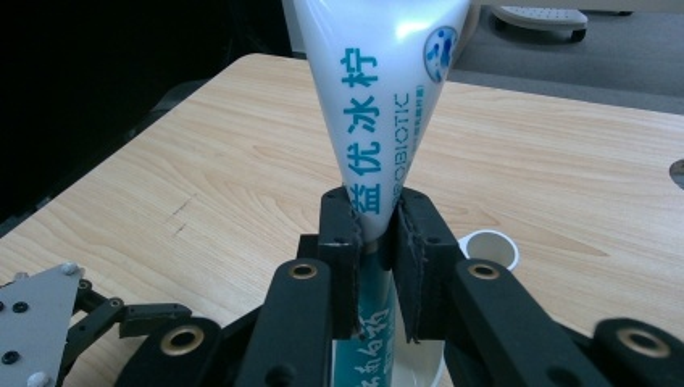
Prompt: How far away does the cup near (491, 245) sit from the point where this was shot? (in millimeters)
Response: 156

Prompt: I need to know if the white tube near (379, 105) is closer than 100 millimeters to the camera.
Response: Yes.

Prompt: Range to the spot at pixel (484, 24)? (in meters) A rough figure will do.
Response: 1.69

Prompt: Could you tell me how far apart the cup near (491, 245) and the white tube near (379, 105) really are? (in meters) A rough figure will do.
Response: 0.11

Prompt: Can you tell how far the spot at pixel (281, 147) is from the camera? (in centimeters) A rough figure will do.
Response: 37

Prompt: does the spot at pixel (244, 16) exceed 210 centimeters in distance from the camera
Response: No.

